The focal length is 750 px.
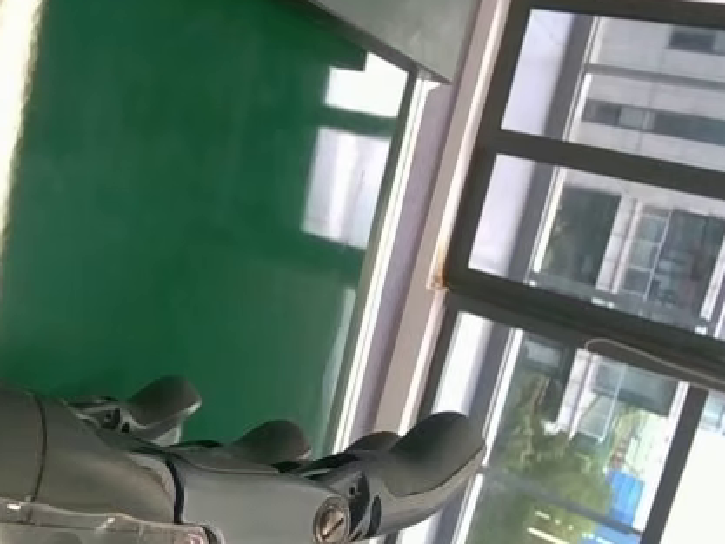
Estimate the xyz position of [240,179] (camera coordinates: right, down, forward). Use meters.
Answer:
(-0.089, -0.067, 0.534)

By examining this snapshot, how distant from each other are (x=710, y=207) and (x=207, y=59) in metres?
2.33

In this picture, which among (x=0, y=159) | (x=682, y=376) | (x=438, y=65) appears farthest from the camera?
(x=682, y=376)

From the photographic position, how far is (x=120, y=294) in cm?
45.3

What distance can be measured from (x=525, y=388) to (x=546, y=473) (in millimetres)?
288

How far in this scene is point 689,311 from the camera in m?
2.47

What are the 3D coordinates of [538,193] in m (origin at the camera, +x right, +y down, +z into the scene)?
(0.601, -0.275, 2.676)

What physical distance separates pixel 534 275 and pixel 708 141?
0.68 metres

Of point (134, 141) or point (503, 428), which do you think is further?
point (503, 428)

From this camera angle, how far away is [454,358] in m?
2.75

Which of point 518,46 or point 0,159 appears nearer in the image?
point 0,159

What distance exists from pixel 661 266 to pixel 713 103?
0.54 m

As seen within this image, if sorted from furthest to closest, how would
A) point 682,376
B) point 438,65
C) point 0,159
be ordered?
point 682,376, point 438,65, point 0,159

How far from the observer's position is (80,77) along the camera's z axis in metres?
0.38

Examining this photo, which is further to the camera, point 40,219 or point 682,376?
point 682,376

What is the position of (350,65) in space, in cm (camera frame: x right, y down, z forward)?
(-1.2, -17.5, 62.9)

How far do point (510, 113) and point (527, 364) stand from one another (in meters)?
0.89

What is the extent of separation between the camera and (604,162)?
2592mm

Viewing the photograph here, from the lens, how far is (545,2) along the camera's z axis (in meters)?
2.69

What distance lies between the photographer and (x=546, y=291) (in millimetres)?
2611

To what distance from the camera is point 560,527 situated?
257.9 cm

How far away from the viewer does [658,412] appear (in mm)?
2474

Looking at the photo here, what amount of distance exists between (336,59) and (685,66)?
2.23 metres
